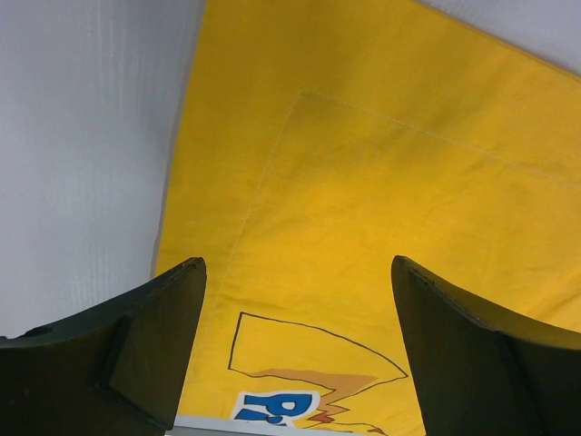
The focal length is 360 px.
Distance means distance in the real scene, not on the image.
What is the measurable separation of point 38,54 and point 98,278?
0.14m

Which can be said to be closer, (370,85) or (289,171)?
(370,85)

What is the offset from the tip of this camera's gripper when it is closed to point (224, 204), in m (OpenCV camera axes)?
(-0.038, -0.026, 0.038)

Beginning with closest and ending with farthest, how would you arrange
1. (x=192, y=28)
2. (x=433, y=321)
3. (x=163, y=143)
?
1. (x=433, y=321)
2. (x=192, y=28)
3. (x=163, y=143)

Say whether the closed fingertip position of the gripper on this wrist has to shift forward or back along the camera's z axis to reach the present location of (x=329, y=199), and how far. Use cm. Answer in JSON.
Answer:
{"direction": "forward", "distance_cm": 3.7}

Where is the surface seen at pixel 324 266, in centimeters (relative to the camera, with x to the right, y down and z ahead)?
(1.8, 3.0, 21.9)

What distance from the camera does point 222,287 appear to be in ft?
0.75

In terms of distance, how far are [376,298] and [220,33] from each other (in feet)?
0.61

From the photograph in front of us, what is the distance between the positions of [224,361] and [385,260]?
0.16 metres

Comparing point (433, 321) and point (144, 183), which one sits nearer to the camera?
point (433, 321)

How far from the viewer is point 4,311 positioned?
0.799 feet

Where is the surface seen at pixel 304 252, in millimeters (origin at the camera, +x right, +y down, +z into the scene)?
(6, 20, 211)

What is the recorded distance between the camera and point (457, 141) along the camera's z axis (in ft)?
0.54

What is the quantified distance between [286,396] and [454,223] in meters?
0.24

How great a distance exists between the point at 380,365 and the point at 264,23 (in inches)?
10.83

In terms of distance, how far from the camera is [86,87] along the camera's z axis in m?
0.15

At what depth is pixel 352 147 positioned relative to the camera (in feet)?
0.55

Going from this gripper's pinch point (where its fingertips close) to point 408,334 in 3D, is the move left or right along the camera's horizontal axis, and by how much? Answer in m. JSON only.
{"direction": "right", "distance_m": 0.039}

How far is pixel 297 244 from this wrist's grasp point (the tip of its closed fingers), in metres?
0.06

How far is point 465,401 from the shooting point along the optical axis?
0.08m

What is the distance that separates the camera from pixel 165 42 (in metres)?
0.14

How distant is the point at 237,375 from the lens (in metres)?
0.31

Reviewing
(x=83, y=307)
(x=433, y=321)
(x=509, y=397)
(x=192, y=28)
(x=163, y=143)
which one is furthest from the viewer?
(x=83, y=307)

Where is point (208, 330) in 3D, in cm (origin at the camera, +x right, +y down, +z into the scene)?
(-6.4, 8.2, 26.1)

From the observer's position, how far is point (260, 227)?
0.648ft

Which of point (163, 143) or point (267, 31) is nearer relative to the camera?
point (267, 31)
